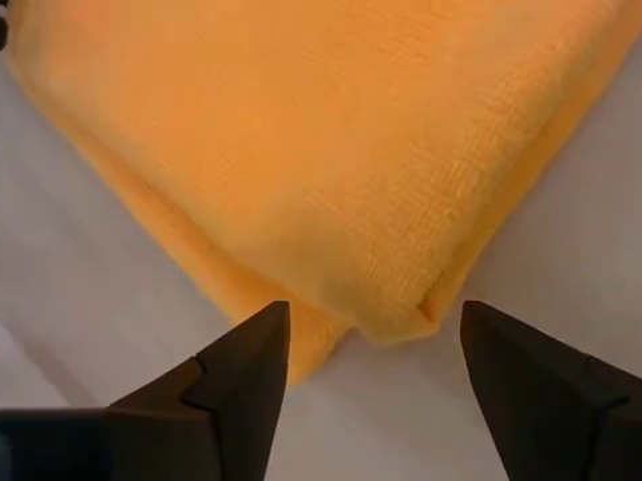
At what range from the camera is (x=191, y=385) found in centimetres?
6.5

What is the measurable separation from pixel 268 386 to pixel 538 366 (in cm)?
4.9

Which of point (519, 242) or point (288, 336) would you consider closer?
point (288, 336)

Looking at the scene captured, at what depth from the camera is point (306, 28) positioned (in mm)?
140

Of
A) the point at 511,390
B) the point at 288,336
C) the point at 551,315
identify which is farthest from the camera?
the point at 551,315

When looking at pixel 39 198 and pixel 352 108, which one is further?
pixel 39 198

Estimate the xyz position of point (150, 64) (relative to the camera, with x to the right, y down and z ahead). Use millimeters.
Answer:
(-63, -65, 164)

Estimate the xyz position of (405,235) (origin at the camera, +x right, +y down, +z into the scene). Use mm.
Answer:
(23, -1, 115)

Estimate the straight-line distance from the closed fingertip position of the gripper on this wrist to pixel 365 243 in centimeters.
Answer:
2.2

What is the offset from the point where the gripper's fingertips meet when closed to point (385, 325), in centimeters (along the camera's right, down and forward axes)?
(0.2, 0.5, 1.4)

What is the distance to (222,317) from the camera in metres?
0.171

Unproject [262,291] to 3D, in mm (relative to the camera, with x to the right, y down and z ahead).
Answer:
(-19, 17, 148)

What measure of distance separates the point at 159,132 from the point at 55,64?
65mm

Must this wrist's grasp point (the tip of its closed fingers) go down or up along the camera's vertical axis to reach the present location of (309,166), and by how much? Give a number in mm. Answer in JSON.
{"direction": "up", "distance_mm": 41}

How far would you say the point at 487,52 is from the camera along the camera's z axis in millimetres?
109

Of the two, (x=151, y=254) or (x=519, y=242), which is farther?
(x=151, y=254)

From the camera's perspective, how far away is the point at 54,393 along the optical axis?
0.686 feet

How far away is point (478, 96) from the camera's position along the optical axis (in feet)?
0.354

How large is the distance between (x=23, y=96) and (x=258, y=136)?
15.9 centimetres

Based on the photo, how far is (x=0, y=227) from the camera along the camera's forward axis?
0.751 feet

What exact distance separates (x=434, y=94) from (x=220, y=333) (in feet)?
0.385

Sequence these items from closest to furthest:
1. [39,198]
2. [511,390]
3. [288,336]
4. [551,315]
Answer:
1. [511,390]
2. [288,336]
3. [551,315]
4. [39,198]

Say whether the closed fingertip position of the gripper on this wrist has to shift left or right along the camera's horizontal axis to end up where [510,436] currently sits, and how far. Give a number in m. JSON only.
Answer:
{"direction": "right", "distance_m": 0.021}

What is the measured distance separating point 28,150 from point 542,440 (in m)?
0.250

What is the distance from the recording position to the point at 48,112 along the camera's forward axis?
0.656 feet

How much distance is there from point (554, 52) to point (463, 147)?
0.100ft

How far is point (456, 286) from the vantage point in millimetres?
125
